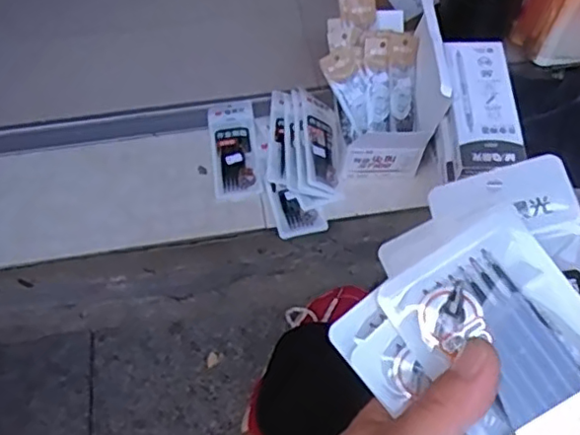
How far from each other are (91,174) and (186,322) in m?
0.247

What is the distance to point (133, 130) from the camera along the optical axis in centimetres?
83.3

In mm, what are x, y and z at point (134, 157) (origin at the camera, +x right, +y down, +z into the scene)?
(-217, -84, 816)

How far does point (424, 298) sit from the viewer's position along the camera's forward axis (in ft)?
0.781

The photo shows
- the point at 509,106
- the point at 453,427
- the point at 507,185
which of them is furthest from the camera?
the point at 509,106

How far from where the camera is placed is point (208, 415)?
31.13 inches

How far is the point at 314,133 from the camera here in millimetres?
796

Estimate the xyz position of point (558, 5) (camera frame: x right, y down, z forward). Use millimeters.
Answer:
(340, -269, 751)

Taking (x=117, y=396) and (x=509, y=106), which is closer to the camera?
(x=509, y=106)

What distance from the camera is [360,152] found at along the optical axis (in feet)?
2.416

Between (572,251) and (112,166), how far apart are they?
658mm

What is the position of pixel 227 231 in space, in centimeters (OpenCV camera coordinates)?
(-8.0, 1.7, 75.0)

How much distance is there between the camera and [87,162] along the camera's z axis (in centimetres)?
80.4

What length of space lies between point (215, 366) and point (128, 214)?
24.4 cm

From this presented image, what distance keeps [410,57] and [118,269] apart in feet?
1.539

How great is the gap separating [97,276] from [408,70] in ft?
1.601

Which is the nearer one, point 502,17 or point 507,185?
point 507,185

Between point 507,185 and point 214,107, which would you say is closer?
point 507,185

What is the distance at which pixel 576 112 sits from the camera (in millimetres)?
810

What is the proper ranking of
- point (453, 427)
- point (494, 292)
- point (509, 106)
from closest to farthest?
point (453, 427) → point (494, 292) → point (509, 106)

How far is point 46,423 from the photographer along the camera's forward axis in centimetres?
77.6

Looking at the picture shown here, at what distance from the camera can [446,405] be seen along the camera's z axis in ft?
0.696

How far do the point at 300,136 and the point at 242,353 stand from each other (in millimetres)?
310
